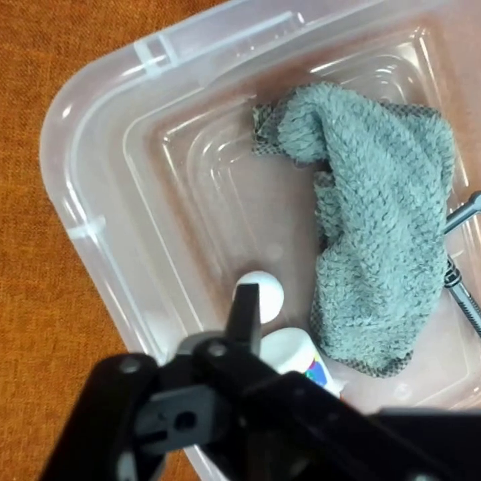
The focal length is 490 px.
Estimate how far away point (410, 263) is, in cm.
33.4
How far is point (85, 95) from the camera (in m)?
0.18
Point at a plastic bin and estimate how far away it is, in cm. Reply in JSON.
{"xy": [185, 211], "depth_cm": 33.0}
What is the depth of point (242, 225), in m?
0.34
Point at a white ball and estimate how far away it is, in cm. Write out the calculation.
Pixel: (270, 292)
Edge pixels: (251, 272), (278, 314)
Size in pixels = √((278 - 251)² + (314 - 272)²) = 50 px
True size ≈ 3.8 cm
Distance from the camera = focal length × true size / size in pixels = 490 × 3.8 / 50 = 37.2 cm
